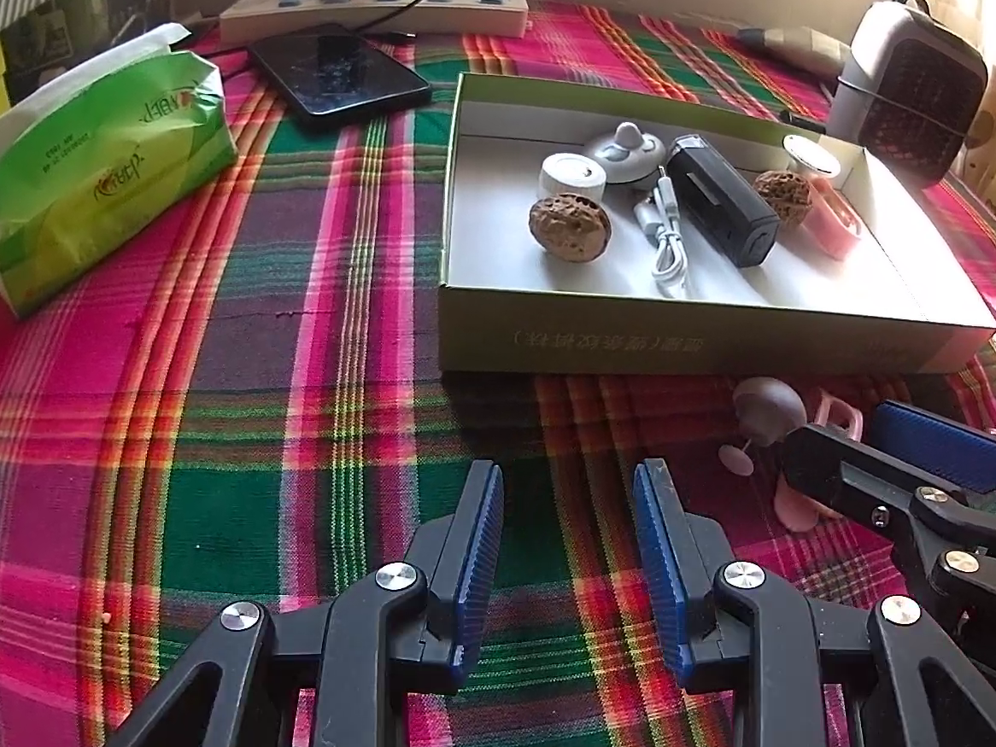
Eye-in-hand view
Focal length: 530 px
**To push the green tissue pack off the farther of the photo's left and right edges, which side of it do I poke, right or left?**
left

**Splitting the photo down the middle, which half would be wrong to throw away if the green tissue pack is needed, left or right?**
left

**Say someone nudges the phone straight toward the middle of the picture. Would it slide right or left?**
right

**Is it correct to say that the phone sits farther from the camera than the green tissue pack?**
yes

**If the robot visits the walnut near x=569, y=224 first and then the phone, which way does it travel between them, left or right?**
left

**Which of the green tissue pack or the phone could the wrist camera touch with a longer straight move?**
the phone

